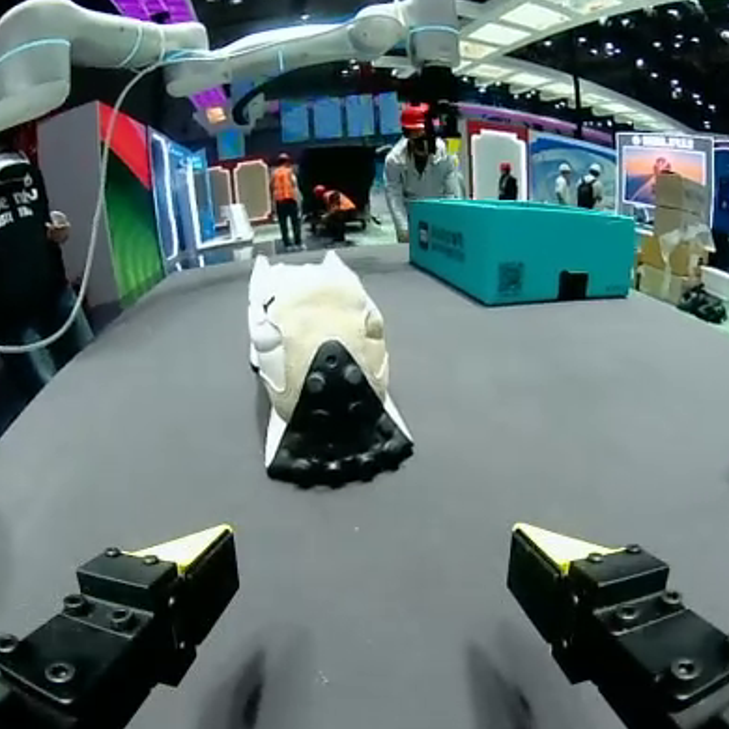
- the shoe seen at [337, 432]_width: 8 cm
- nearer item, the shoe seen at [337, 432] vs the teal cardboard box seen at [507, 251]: The shoe
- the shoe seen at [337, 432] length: 13 cm
